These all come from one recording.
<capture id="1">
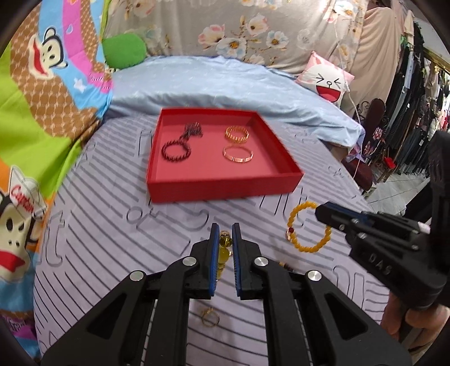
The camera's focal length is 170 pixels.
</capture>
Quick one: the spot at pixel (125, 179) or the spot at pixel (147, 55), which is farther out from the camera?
the spot at pixel (147, 55)
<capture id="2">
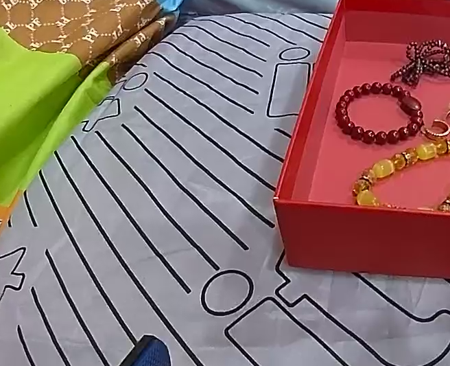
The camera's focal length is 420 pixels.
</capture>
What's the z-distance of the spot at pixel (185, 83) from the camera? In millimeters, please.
348 millimetres
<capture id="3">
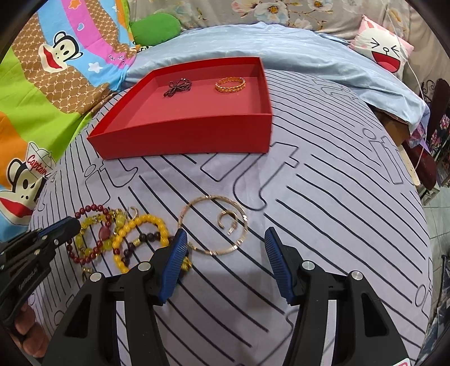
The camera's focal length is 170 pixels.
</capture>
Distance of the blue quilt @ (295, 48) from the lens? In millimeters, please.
393 millimetres
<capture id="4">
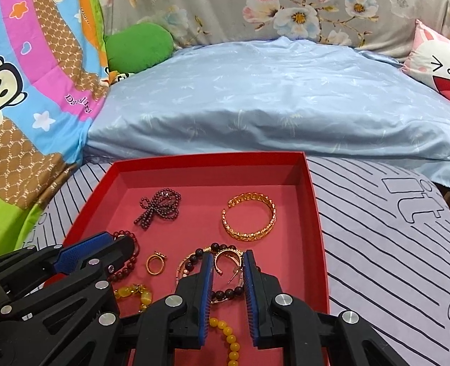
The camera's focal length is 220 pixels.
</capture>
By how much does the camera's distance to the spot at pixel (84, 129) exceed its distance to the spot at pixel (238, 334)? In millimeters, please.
281 millimetres
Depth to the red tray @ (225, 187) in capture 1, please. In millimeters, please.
245 millimetres
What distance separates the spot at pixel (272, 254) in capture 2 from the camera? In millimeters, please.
210 millimetres
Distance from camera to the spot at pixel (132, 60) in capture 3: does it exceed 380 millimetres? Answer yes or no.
yes
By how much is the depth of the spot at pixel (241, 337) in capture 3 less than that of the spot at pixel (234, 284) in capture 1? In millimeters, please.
89 millimetres
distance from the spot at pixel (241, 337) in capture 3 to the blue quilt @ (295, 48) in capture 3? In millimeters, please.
677 millimetres
